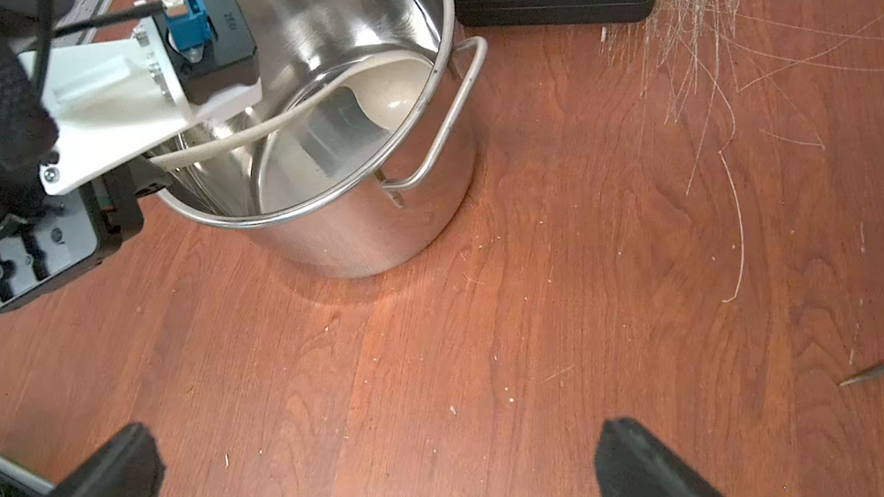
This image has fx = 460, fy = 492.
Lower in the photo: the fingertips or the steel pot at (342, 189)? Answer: In the photo, the fingertips appear lower than the steel pot at (342, 189).
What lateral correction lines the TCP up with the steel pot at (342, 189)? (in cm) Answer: I'd say 2.6 cm left.
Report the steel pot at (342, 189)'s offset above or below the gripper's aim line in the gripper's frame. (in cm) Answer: Move 3.7 cm down.
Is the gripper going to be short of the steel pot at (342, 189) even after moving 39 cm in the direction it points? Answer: no
